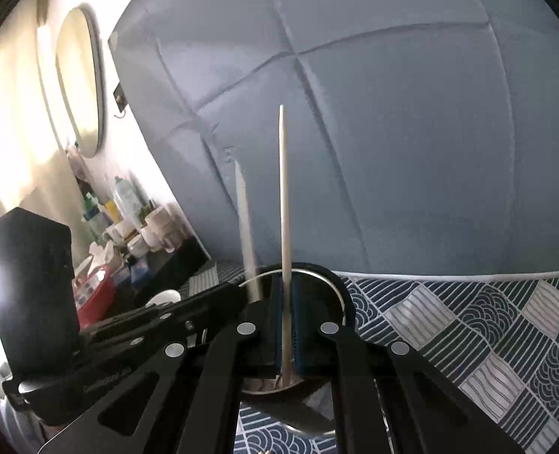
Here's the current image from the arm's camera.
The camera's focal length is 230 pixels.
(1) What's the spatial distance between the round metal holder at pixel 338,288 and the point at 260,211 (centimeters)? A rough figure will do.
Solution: 25 centimeters.
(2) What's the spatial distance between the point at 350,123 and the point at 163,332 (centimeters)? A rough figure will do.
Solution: 24 centimeters.
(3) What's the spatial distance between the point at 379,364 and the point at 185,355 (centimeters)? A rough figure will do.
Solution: 7 centimeters.
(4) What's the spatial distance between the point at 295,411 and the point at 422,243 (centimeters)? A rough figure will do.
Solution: 25 centimeters.
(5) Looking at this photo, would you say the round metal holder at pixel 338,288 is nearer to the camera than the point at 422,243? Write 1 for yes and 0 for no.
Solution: 1
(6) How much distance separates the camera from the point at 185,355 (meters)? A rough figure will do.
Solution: 0.06 meters.
